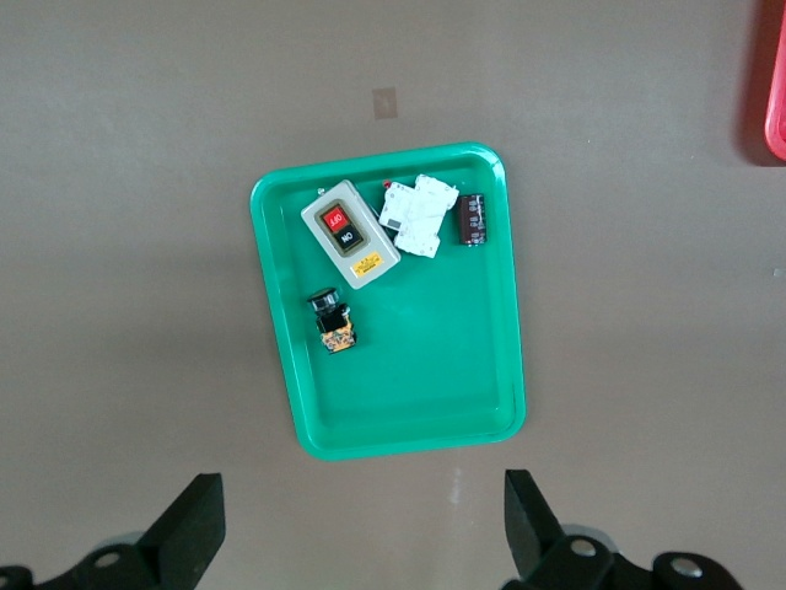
The estimated width of the green tray is 26.6 centimetres.
Between the grey switch box and the green tray, the more distant from the lens is the green tray.
